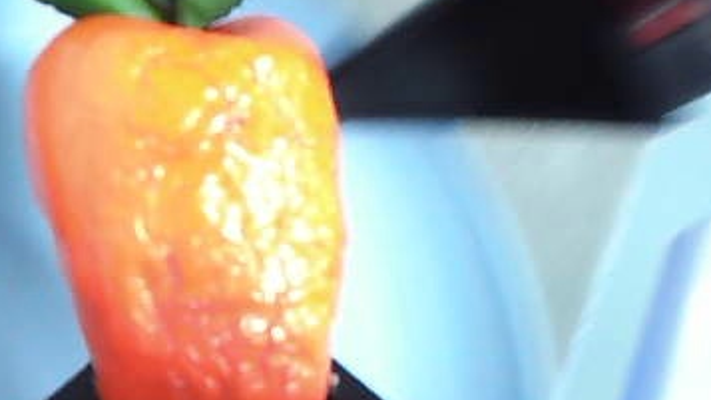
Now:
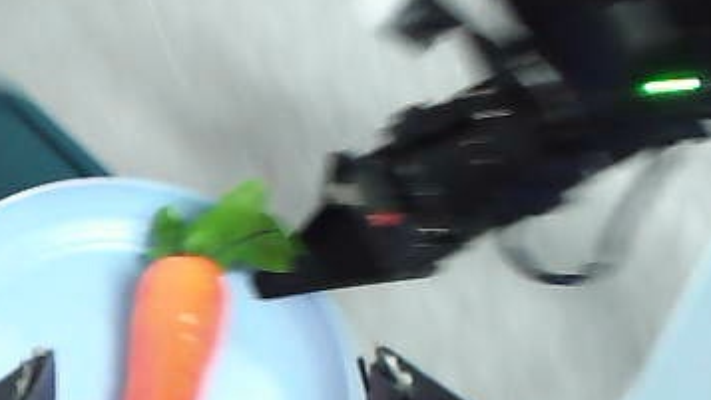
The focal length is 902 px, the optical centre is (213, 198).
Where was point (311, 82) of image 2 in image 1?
out of view
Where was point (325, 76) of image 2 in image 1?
out of view
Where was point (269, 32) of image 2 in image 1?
out of view
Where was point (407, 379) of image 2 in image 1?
on the gripper
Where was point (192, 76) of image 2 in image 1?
out of view
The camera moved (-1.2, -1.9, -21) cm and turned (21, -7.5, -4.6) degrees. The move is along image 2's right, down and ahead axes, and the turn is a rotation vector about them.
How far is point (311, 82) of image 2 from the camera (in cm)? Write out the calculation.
In image 1: out of view, so can't triangulate
Depth ≈ 66.6 cm
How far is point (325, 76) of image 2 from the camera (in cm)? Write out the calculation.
In image 1: out of view, so can't triangulate
Depth ≈ 67.5 cm
